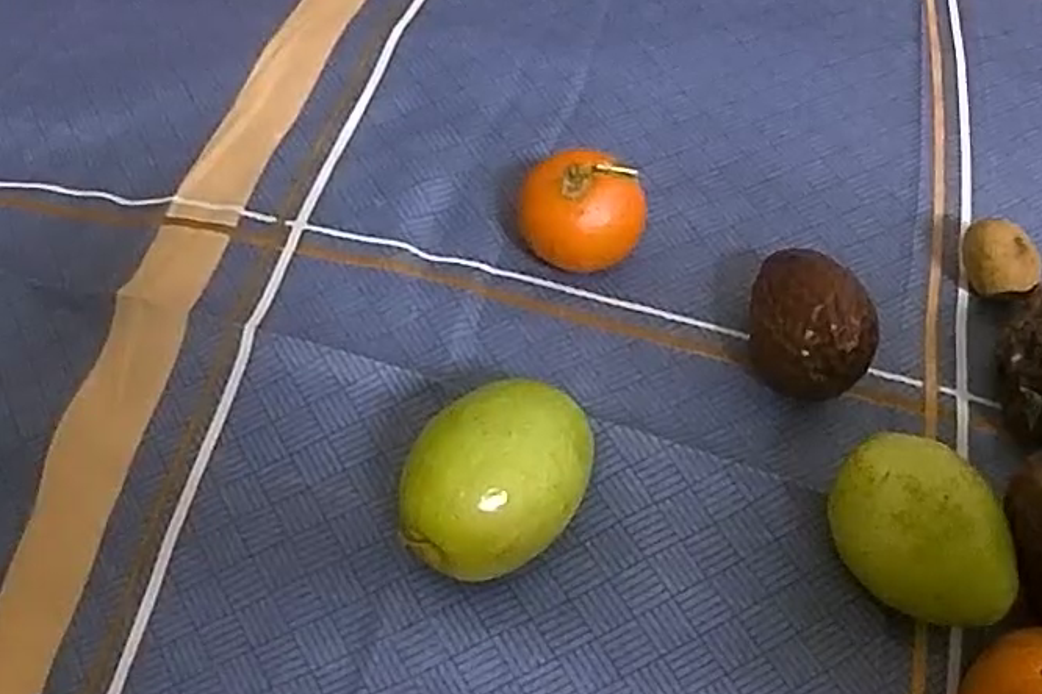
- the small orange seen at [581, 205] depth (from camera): 24.8 cm
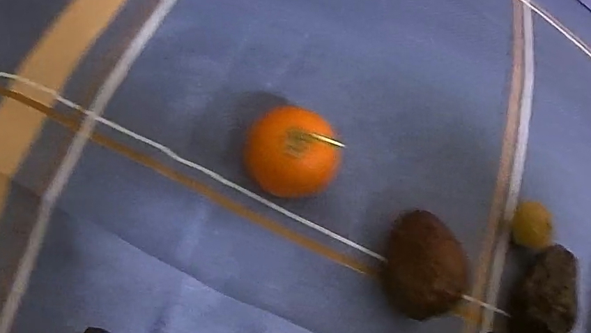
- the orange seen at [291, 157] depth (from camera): 15.3 cm
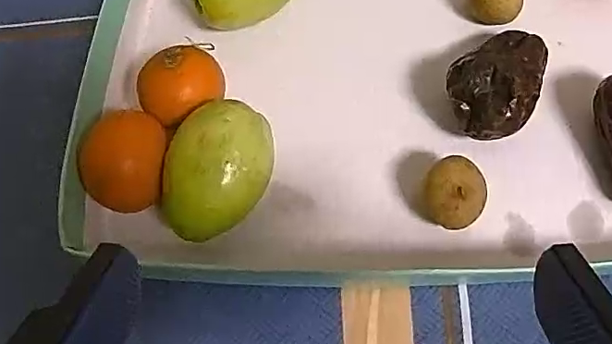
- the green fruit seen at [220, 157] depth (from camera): 18.8 cm
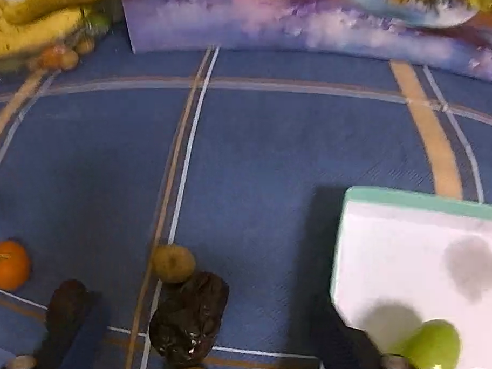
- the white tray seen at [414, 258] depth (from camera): 18.4 cm
